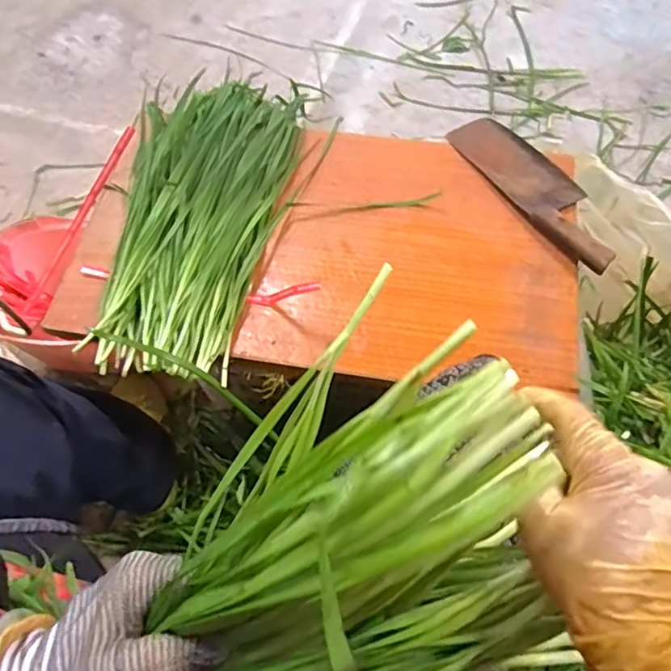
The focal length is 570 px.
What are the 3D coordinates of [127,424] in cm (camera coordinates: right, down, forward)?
(-28.5, 12.2, 78.2)

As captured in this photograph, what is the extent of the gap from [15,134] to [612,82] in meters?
1.324

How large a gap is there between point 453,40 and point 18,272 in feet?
3.603

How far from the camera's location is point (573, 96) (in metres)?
1.265

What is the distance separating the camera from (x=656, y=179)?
3.777 ft

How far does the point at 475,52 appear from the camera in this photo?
4.417ft

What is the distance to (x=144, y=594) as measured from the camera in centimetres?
30.8

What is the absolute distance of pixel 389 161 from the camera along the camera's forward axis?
0.781 metres

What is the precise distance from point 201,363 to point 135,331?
90mm

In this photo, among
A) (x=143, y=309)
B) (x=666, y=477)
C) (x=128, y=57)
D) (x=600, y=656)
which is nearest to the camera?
(x=600, y=656)

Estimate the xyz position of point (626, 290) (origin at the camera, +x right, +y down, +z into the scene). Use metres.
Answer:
(0.440, -0.068, 0.865)

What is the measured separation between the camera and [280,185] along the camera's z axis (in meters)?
0.737

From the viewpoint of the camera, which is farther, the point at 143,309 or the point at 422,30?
the point at 422,30

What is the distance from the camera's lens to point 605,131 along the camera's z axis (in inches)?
47.71

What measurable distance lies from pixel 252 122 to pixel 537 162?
38.1cm

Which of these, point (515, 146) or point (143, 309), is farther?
point (515, 146)

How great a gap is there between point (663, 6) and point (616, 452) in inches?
63.17

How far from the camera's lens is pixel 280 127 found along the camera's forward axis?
0.774 meters

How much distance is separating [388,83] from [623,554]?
4.050ft

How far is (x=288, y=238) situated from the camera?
71.5 centimetres

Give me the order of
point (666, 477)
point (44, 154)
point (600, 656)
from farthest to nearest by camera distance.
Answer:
1. point (44, 154)
2. point (666, 477)
3. point (600, 656)

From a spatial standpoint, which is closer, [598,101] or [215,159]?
[215,159]

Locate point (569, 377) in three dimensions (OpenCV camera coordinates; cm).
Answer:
(25.3, 4.6, 61.8)
